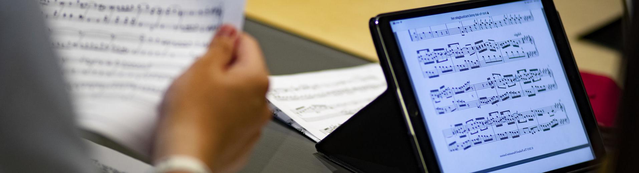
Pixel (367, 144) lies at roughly 0.66 m from the camera.
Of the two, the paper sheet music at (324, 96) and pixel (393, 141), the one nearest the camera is pixel (393, 141).
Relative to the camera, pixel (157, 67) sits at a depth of 0.62 m.
